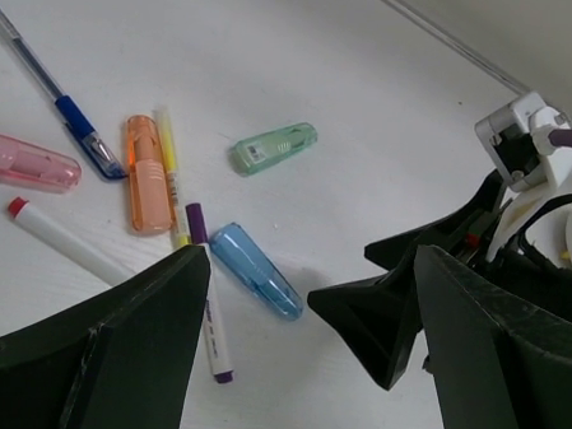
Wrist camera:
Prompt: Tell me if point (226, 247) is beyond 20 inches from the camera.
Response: no

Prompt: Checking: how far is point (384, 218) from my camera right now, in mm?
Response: around 456 millimeters

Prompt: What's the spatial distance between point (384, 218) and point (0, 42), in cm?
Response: around 32.2 centimeters

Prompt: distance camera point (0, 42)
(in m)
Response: around 0.331 meters

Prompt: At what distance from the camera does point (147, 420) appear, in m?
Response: around 0.104 meters

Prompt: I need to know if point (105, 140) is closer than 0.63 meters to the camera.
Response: yes

